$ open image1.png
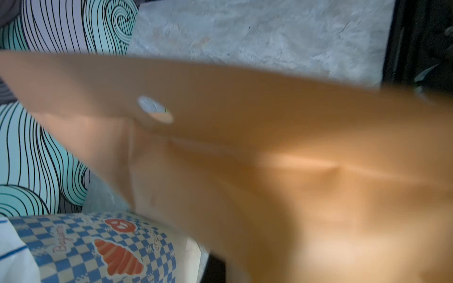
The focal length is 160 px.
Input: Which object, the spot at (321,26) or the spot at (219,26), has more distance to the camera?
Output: spot at (219,26)
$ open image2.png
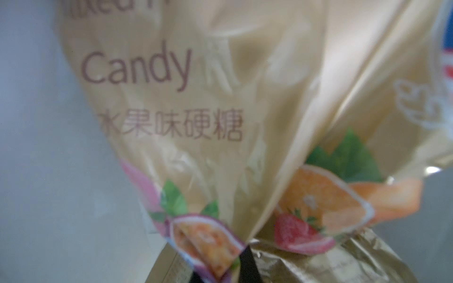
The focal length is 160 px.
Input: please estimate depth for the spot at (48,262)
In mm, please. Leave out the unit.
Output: 162
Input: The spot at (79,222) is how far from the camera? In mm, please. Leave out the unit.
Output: 149
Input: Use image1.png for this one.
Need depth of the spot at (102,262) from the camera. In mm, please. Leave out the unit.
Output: 194
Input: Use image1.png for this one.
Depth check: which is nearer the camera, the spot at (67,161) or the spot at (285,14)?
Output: spot at (285,14)
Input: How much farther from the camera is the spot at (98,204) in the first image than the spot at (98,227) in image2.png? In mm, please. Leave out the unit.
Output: 346
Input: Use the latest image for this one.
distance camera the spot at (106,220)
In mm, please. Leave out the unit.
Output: 148
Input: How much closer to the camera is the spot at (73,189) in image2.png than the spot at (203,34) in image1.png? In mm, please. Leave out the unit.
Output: 307
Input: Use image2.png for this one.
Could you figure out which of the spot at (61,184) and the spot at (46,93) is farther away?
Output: spot at (61,184)
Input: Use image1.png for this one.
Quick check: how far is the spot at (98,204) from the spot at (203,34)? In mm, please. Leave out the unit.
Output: 577
